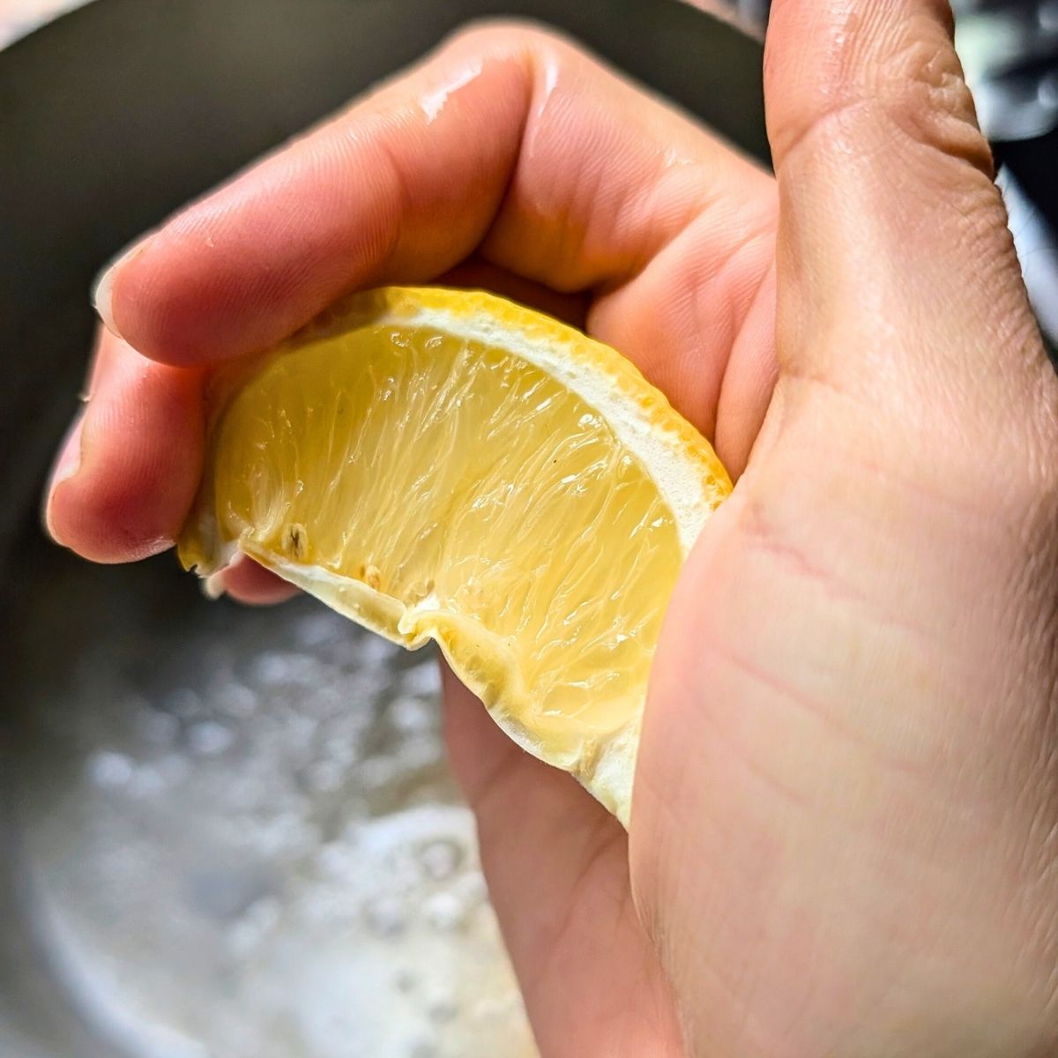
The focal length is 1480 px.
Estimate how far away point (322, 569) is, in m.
0.149
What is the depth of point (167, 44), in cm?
22.0
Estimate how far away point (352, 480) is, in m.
0.150
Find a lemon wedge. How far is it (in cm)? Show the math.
Position in the image: (470, 503)
Endpoints: (254, 360), (660, 626)
Apparent span = sqrt((660 - 254)^2 + (626 - 360)^2) = 485 px
Real span: about 4.8 cm
Distance = focal length * real span / apparent span = 1480 * 4.8 / 485 = 14.6 cm
